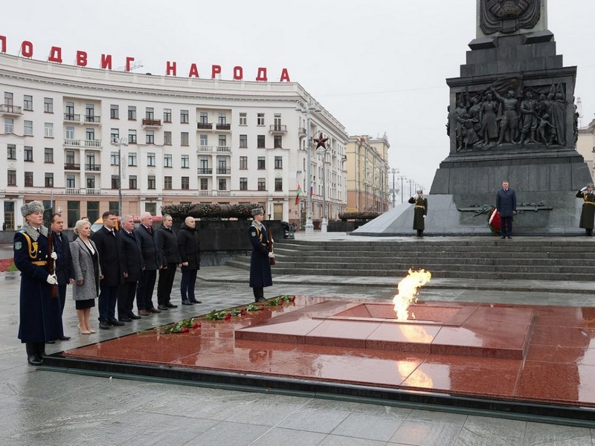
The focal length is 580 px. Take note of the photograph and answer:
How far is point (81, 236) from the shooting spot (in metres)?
8.24

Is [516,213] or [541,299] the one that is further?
[516,213]

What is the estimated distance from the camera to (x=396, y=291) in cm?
1241

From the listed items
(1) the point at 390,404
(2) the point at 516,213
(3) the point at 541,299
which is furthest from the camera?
(2) the point at 516,213

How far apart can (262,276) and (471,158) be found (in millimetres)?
14510

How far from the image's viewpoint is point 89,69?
61750 mm

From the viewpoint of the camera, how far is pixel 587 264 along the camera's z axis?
13773 mm

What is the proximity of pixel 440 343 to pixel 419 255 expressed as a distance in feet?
31.9

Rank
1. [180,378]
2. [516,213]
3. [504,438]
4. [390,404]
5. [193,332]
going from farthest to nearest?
[516,213], [193,332], [180,378], [390,404], [504,438]

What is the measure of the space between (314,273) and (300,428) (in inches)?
453

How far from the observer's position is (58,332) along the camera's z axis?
275 inches

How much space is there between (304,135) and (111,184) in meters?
23.7

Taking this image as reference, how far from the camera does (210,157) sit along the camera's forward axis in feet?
227

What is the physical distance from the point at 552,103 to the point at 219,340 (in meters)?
19.0

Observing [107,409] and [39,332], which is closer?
[107,409]

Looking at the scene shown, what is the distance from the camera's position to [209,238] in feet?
66.3

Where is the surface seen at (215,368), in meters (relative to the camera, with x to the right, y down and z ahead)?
(-0.81, 1.44, 5.76)

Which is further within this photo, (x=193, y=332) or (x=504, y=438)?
(x=193, y=332)

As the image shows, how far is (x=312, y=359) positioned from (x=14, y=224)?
190ft

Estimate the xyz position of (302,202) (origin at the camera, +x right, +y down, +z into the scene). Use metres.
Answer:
(0.58, -2.46, 69.94)

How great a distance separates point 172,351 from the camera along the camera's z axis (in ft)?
21.6

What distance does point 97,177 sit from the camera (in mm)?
63500

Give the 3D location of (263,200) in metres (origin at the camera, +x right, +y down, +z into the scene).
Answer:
(-4.06, -2.72, 69.81)
